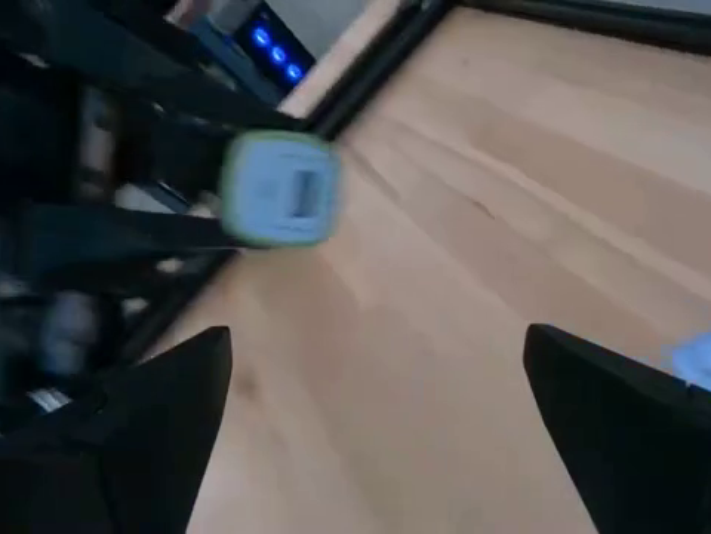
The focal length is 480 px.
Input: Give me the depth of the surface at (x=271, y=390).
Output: 19.2 in.
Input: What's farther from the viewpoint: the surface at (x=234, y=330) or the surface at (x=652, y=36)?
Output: The surface at (x=234, y=330).
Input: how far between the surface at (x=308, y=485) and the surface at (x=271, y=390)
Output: 4.3 in.
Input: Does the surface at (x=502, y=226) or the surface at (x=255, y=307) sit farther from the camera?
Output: The surface at (x=255, y=307).
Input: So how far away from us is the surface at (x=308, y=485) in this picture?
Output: 16.2 in.
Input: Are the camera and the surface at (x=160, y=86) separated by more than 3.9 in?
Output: Yes.
